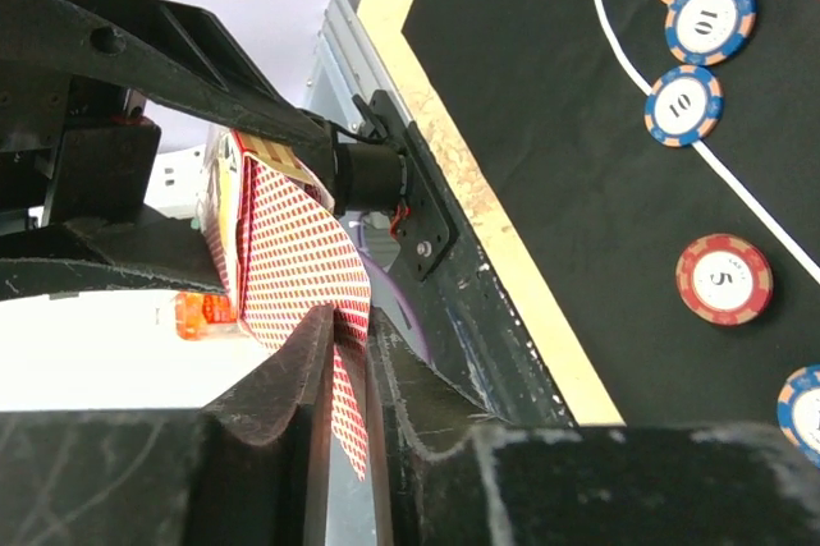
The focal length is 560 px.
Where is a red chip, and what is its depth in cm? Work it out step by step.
Pixel: (722, 267)
Endpoints: (700, 316), (748, 243)
Size in the image = √((748 − 700)² + (316 − 243)²) = 87 px
Actual size ≈ 3.9 cm
Distance from the camera = focal length × actual size ÷ size in the image = 560 × 3.9 ÷ 87 = 25.1 cm
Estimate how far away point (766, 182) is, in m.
0.243
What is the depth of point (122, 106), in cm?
22.3
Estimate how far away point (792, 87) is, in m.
0.233
